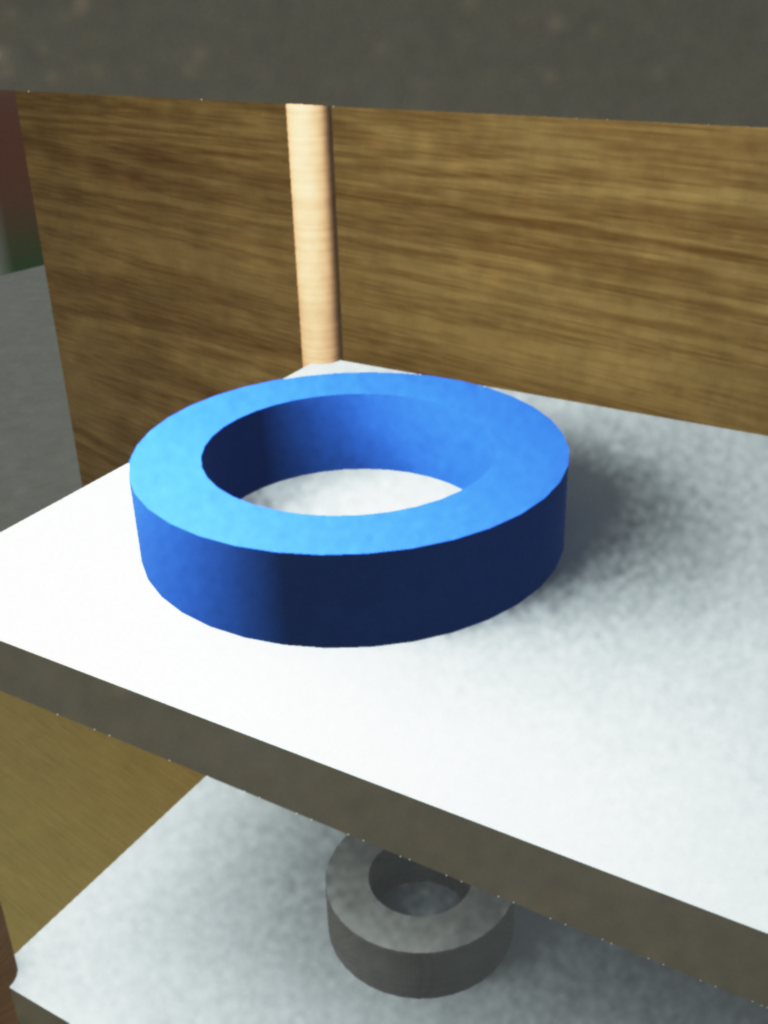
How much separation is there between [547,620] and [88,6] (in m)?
0.16

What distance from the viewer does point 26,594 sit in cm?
26.8

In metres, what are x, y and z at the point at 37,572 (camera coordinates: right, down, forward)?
(-0.088, 0.015, 0.278)

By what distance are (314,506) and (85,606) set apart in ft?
0.24

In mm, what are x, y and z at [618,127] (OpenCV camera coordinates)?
(165, -270, 771)

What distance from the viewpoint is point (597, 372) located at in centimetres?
85.7

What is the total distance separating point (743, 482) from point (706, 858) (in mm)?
151

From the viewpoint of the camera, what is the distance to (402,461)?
323 mm

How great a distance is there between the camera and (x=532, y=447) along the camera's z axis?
0.28 metres

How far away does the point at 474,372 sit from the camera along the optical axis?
941mm

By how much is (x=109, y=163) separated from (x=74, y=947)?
3.274 feet

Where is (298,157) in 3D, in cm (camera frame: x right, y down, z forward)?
(-2.9, -12.2, 37.7)

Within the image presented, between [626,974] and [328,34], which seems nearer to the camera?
[328,34]

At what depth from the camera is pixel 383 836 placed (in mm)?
210

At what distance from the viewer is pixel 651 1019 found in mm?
312

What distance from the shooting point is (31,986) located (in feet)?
1.08

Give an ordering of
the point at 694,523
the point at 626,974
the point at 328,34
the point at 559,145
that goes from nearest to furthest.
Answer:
1. the point at 328,34
2. the point at 694,523
3. the point at 626,974
4. the point at 559,145

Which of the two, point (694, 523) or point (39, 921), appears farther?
point (39, 921)

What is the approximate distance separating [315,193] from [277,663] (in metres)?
0.20

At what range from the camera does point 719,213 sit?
74.4 centimetres

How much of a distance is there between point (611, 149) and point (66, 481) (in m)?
2.42

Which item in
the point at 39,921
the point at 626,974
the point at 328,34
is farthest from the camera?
the point at 39,921
